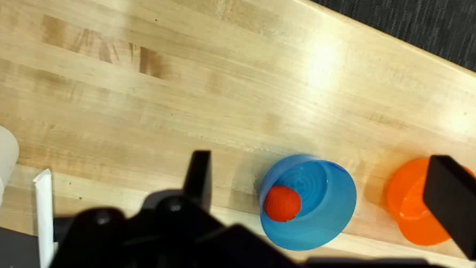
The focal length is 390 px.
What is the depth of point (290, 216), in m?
0.451
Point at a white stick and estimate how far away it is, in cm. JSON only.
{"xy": [44, 214], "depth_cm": 41.9}
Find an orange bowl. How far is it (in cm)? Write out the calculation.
Location: (421, 231)
Edges: (401, 165), (423, 245)
Apparent span = sqrt((423 - 401)^2 + (245 - 165)^2) = 83 px
True span ≈ 11.3 cm
Distance = focal length * true span / apparent span = 390 * 11.3 / 83 = 53.1 cm
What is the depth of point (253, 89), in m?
0.441
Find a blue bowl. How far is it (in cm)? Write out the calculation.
Location: (330, 218)
Edges: (259, 202), (356, 202)
Apparent span = 356 - 259 = 97 px
True span ≈ 11.8 cm
Distance = focal length * true span / apparent span = 390 * 11.8 / 97 = 47.4 cm
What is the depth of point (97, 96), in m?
0.402
